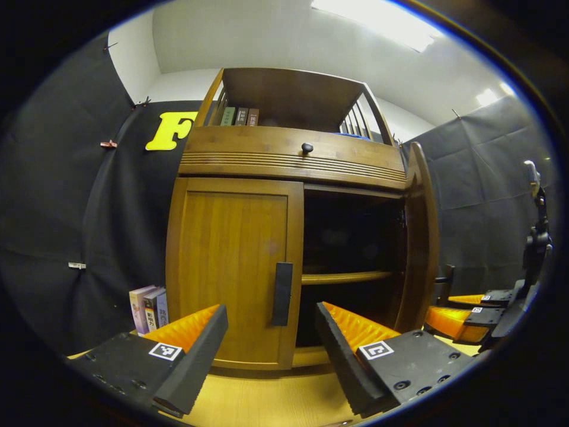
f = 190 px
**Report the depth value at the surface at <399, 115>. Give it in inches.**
About 63.5 in.

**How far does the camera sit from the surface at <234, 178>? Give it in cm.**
About 38.5 cm.

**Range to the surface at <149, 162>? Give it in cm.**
About 73.7 cm.

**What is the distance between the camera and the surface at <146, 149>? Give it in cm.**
About 74.3 cm.

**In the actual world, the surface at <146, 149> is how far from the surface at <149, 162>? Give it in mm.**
About 100 mm.

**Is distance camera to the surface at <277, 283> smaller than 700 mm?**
Yes.

